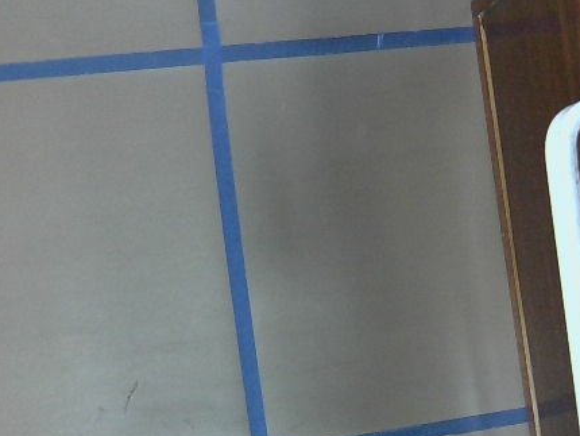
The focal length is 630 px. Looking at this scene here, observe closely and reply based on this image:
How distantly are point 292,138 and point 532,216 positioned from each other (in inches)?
5.72

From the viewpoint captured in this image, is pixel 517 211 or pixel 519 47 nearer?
pixel 519 47

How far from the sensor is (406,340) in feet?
1.233

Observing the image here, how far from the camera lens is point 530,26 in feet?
1.015

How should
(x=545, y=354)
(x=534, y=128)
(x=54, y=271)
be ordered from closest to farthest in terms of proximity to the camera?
(x=534, y=128) < (x=545, y=354) < (x=54, y=271)

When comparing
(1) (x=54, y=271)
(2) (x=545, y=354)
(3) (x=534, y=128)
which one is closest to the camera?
(3) (x=534, y=128)

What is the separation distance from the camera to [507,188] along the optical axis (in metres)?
0.364

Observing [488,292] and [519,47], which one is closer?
[519,47]

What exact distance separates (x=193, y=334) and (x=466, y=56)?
23.5cm

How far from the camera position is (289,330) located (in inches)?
14.65

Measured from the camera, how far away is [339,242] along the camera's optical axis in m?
0.375

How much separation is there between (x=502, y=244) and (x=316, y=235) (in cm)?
11.7

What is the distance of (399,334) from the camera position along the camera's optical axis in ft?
1.232

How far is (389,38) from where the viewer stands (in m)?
0.381

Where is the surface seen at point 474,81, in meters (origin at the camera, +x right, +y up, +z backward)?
(0.113, 0.084, -0.383)

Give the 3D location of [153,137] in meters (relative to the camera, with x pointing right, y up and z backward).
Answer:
(-0.078, 0.046, -0.372)

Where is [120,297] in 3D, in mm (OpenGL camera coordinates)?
(-97, -46, -368)

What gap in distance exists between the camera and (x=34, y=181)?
14.46 inches

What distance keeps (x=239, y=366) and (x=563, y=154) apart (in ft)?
0.735

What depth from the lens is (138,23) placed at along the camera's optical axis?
0.374 m

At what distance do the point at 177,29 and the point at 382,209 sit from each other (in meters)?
0.158

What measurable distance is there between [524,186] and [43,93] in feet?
0.900
